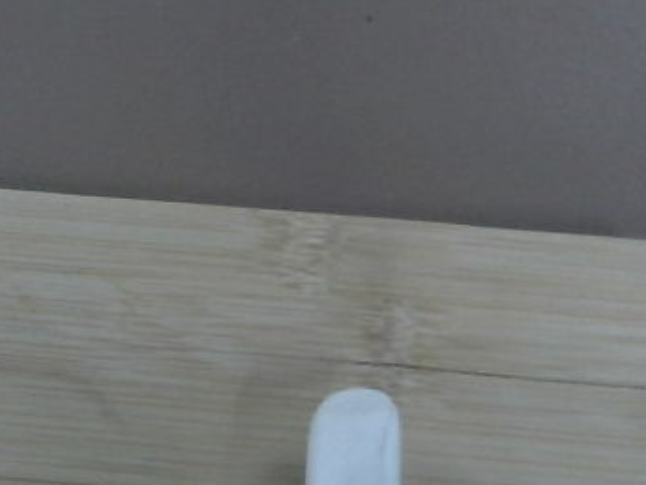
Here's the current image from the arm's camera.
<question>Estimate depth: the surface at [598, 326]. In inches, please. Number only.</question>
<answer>7.7</answer>
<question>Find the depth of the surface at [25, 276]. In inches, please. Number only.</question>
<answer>7.7</answer>
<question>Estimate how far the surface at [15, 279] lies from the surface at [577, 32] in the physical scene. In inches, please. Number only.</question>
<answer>6.1</answer>
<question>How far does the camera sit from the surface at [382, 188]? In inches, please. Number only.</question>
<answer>8.6</answer>
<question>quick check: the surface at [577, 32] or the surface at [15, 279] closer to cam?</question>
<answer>surface at [15, 279]</answer>
